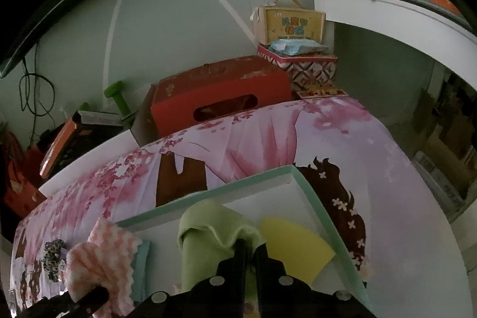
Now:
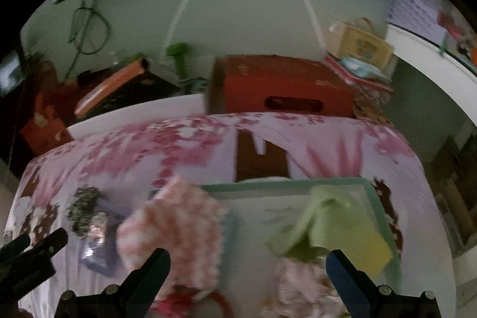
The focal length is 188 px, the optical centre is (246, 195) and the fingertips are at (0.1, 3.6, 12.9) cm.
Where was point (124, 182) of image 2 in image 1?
[80, 230]
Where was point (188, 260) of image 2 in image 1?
[115, 291]
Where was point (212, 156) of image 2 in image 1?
[139, 188]
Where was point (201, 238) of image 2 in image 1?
[116, 272]
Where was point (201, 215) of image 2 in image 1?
[117, 251]
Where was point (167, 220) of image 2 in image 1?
[91, 260]
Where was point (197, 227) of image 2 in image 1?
[109, 264]
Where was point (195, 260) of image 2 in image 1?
[119, 291]
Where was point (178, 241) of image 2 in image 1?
[105, 276]
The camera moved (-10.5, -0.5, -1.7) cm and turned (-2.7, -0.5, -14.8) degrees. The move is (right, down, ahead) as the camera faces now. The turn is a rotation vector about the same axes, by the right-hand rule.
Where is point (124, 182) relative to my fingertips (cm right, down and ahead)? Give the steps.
In image 1: (80, 230)
Lens distortion: too large to triangulate
Estimated depth ≈ 24.9 cm
Right of the camera ≈ -19.1 cm
Down from the camera ≈ -1.9 cm
Offset = (right, down, depth) - fingertips = (-19.1, -1.9, 24.9) - (0.1, 3.6, 12.9) = (-19.2, -5.5, 12.0) cm
Is that point where the fingertips would close? no
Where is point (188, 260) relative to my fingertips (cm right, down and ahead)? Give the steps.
In image 1: (115, 291)
Lens distortion: too large to triangulate
Estimated depth ≈ 16.0 cm
Right of the camera ≈ -5.3 cm
Down from the camera ≈ 6.0 cm
Offset = (right, down, depth) - fingertips = (-5.3, 6.0, 16.0) - (0.1, 3.6, 12.9) = (-5.4, 2.4, 3.1) cm
Is that point where the fingertips would close? no
